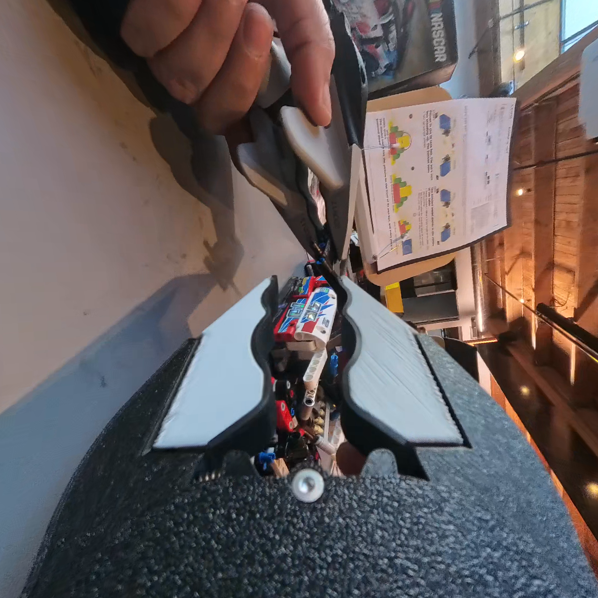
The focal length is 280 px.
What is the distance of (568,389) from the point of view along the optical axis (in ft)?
14.890

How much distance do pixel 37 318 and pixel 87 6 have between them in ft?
0.432

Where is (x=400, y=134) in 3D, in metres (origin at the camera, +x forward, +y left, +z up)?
(0.515, -0.189, 0.303)

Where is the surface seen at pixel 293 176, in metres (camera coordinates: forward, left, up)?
(0.175, 0.003, 0.075)

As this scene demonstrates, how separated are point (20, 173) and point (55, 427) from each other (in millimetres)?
78

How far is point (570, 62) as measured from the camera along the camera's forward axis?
2969 mm

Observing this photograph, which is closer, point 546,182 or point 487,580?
point 487,580

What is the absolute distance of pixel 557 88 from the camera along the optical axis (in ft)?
11.697

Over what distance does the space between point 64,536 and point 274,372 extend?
0.172 m

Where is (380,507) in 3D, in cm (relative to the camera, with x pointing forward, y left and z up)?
(4.7, -1.4, -3.7)

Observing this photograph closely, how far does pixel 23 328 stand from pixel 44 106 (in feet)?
0.249

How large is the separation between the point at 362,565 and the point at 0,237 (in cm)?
11.8

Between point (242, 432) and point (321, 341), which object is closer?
point (242, 432)

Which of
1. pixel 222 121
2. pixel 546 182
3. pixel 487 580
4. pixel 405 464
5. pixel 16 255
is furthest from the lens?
pixel 546 182

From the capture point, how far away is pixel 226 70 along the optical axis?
5.09 inches

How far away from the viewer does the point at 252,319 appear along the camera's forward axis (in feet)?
0.339

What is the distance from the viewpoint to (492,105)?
578mm

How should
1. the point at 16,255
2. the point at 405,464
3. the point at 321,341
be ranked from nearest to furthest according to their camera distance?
the point at 405,464, the point at 16,255, the point at 321,341

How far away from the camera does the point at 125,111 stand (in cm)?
13.2

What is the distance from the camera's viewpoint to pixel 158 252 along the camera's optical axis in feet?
0.442

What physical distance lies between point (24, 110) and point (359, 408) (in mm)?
137

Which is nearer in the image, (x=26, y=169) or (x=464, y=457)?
(x=464, y=457)

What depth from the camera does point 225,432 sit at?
0.064 metres
